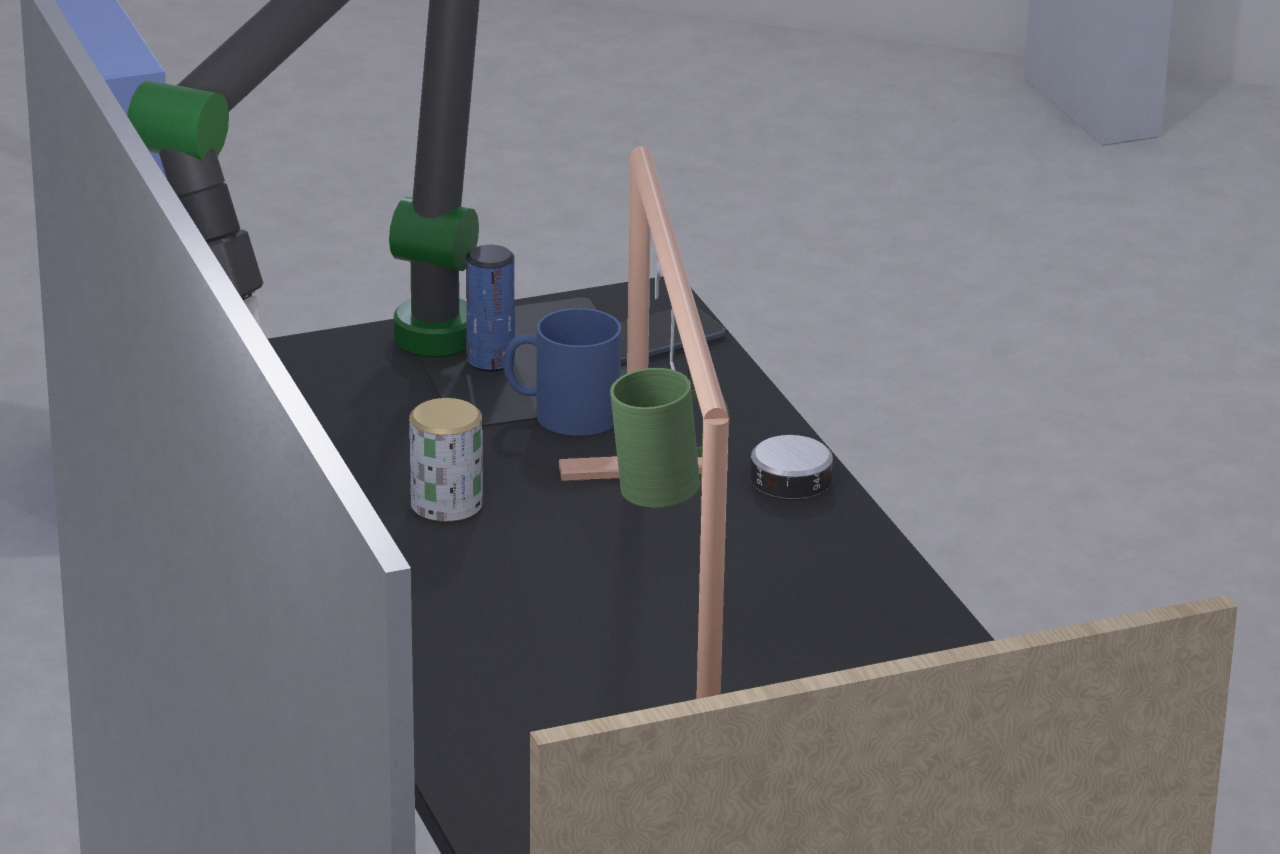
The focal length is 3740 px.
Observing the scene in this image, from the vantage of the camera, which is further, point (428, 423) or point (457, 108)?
point (457, 108)

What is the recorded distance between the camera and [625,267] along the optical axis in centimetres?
627.7

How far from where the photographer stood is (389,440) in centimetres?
398.5

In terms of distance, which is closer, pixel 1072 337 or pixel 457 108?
pixel 457 108

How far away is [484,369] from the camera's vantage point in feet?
13.499

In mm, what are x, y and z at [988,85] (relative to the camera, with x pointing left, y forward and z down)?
(-650, 6965, -636)

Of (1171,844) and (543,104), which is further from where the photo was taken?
(543,104)

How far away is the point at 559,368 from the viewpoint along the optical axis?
12.997 feet

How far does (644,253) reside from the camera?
380.0 centimetres

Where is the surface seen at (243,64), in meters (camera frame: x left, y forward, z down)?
(0.397, 3.741, -0.363)

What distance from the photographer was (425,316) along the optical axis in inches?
163.07

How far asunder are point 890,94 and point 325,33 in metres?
1.094

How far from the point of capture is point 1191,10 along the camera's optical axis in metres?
6.955

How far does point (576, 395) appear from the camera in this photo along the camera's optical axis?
3.972m

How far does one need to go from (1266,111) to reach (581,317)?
3137 millimetres

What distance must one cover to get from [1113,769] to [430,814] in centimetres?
62.2

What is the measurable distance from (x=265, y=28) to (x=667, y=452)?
0.669m

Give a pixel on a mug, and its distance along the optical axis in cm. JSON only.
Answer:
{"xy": [656, 437], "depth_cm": 343.7}
